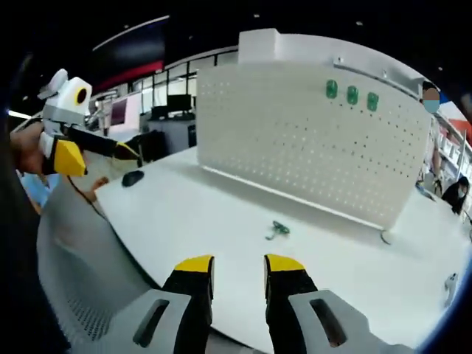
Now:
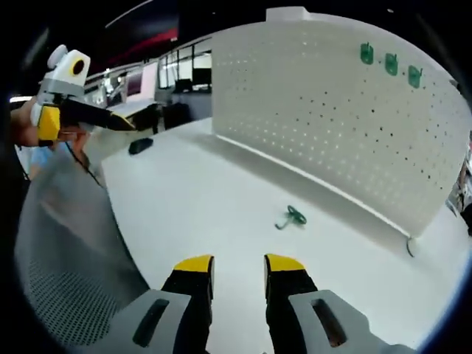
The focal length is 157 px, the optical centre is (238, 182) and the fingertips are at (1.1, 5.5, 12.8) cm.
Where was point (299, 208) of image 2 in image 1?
[283, 222]
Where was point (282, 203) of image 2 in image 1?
[267, 219]
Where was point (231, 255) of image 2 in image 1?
[227, 264]
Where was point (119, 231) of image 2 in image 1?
[130, 254]
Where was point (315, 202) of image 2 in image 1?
[296, 216]
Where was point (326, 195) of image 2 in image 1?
[303, 209]
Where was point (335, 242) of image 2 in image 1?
[316, 244]
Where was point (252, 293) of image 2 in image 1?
[248, 296]
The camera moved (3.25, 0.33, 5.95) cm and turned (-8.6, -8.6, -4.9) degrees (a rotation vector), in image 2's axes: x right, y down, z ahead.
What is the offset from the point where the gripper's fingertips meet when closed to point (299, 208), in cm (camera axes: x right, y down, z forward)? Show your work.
Match in image 1: (283, 222)
Lens distortion: small
Corrected for the turn = (283, 222) rotated by (8.6, 8.6, 4.9) degrees = (305, 204)
Disparity in x = 305 - 299 = 6 px, too small to triangulate
Depth ≈ 27.6 cm
Right of the camera ≈ 11.4 cm
Down from the camera ≈ 4.8 cm
Offset = (right, down, depth) - fingertips = (11.4, 4.8, 27.6) - (1.1, 5.5, 12.8) = (10.3, -0.7, 14.8) cm
Between the fingers? no
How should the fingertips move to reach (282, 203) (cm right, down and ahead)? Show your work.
Match in image 1: (267, 219)
Lens distortion: small
Corrected for the turn = (267, 219) rotated by (8.6, 8.6, 4.9) degrees = (289, 199)
Disparity in x = 289 - 282 = 7 px, too small to triangulate
Depth ≈ 28.7 cm
Right of the camera ≈ 8.2 cm
Down from the camera ≈ 3.8 cm
Offset = (right, down, depth) - fingertips = (8.2, 3.8, 28.7) - (1.1, 5.5, 12.8) = (7.1, -1.7, 15.9) cm
Between the fingers? no
